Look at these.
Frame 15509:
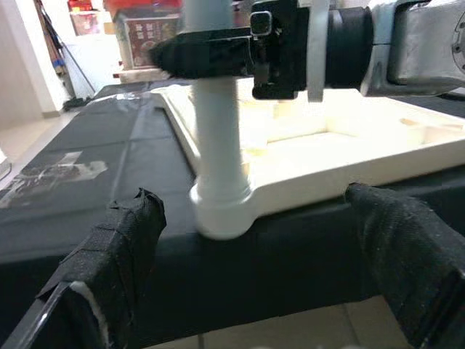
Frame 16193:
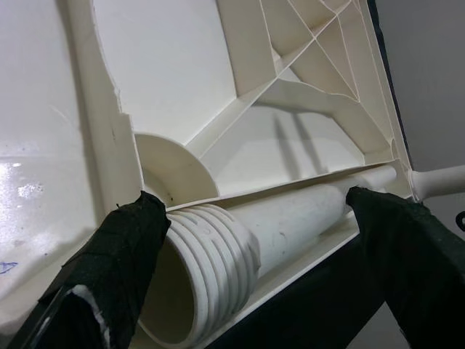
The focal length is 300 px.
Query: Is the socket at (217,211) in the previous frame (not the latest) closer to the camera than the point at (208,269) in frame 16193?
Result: No
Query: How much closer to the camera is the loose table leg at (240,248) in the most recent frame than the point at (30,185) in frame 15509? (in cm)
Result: 27.0 cm
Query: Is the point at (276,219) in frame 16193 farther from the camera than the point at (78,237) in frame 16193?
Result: Yes
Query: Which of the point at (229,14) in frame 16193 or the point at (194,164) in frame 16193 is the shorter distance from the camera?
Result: The point at (194,164) in frame 16193
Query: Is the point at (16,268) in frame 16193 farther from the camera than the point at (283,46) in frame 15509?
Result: No
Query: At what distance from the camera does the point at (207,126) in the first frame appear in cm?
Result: Approx. 22.7 cm
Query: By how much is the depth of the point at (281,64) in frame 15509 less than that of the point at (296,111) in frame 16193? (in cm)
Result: 7.4 cm
